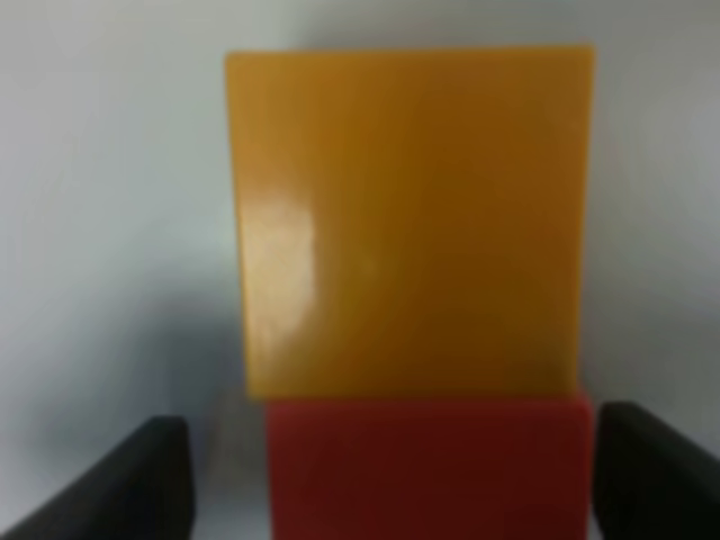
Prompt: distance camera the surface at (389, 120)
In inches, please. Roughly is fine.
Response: 3

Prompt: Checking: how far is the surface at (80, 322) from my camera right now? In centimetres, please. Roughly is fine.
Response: 12

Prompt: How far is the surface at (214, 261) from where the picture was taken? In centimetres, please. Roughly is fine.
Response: 12

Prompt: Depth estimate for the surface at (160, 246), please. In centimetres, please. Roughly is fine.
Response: 12

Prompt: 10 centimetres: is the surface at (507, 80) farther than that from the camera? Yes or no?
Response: no

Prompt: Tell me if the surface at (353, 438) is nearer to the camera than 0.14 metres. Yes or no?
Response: yes

